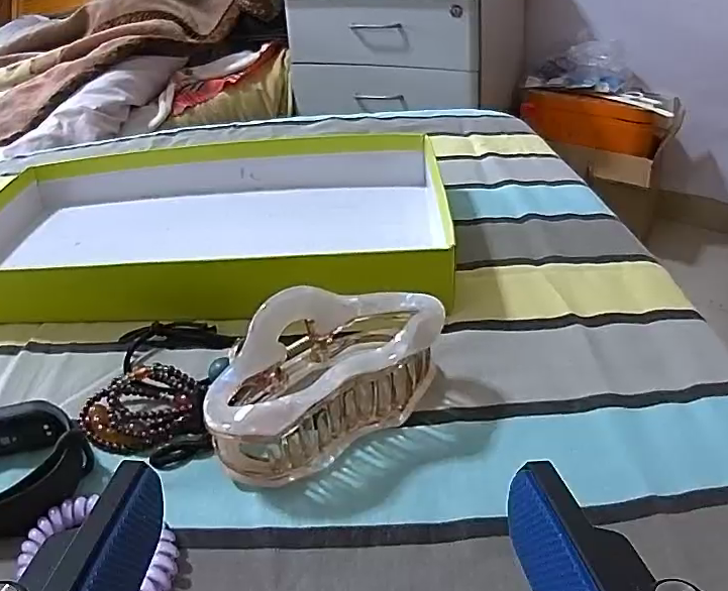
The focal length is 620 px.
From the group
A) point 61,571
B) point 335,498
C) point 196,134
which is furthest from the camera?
point 196,134

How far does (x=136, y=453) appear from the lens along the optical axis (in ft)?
0.68

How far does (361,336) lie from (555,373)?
8.1 centimetres

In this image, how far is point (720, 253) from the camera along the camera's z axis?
51.15 inches

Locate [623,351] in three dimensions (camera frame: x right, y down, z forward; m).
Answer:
(0.109, 0.023, 0.245)

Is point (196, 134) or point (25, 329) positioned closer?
point (25, 329)

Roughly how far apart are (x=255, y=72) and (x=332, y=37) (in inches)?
6.71

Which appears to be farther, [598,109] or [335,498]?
[598,109]

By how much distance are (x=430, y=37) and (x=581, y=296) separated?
35.01 inches

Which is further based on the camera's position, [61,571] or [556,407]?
[556,407]

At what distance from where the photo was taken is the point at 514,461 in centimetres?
19.9

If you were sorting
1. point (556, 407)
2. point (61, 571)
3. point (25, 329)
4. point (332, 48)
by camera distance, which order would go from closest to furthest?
1. point (61, 571)
2. point (556, 407)
3. point (25, 329)
4. point (332, 48)

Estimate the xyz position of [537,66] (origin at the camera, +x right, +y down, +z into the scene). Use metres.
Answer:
(0.415, -0.544, 1.366)

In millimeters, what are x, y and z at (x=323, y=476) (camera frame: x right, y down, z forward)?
(-13, 59, 197)

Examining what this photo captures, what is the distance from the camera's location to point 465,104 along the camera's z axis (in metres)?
1.08

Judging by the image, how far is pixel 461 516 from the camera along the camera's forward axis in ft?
0.59

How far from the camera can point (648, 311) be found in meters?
0.27

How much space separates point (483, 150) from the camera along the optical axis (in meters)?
0.45

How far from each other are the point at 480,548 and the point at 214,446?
0.10m

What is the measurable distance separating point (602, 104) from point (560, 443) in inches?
45.82

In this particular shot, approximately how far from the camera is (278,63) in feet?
3.96

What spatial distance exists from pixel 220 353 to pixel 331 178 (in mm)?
170

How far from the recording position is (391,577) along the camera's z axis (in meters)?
0.16
